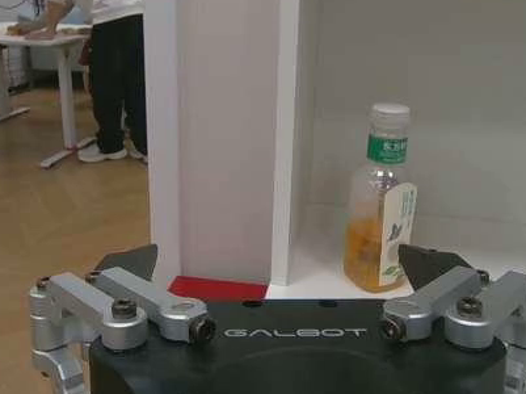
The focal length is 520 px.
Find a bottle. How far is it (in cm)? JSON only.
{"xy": [383, 197], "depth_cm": 53.2}
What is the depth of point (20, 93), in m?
4.83
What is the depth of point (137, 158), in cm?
319.1
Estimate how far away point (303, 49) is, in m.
0.55
